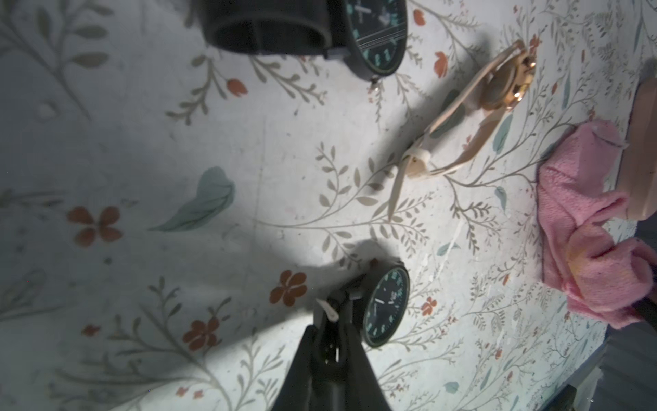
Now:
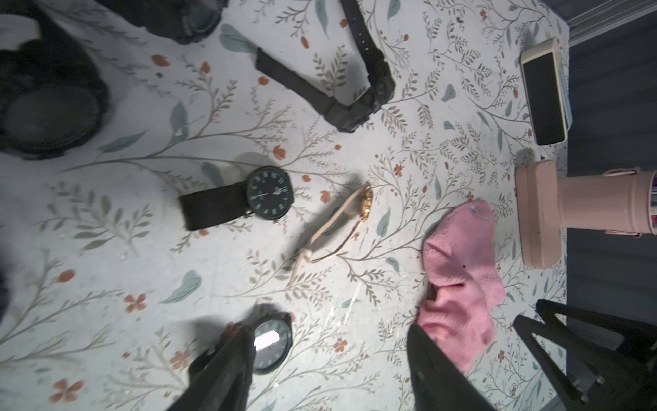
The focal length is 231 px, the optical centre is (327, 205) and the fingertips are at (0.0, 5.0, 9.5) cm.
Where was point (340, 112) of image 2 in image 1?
out of view
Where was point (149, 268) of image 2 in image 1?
[121, 150]
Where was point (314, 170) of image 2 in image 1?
[433, 5]
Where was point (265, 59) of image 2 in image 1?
out of view
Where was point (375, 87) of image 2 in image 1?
out of view
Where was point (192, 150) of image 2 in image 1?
out of view
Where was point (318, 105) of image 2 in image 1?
out of view
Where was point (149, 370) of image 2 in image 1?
[144, 354]
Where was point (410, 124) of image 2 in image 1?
out of view
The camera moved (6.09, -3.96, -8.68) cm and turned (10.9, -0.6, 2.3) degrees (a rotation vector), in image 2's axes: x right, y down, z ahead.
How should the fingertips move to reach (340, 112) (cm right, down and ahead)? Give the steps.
Same point in image 1: out of view, so can't triangulate
Depth ≈ 18.8 cm
Right of the camera ≈ 1.1 cm
Down from the camera ≈ -7.1 cm
From the fingertips = (right, down, depth) - fingertips = (1.1, -7.1, 18.8) - (0.0, 5.0, 9.5) = (1.1, -12.1, 9.3) cm
Would closing now pinch that exact spot? no
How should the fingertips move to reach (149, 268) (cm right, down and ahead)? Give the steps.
Same point in image 1: (121, 150)
Lens distortion: small, but non-square pixels can throw off triangulation
Depth ≈ 15.6 cm
Right of the camera ≈ -12.1 cm
Down from the camera ≈ 4.0 cm
From the fingertips = (right, down, depth) - fingertips = (-12.1, 4.0, 15.6) - (0.0, 5.0, 9.5) = (-12.1, -1.0, 6.1) cm
Would closing now pinch that exact spot? no
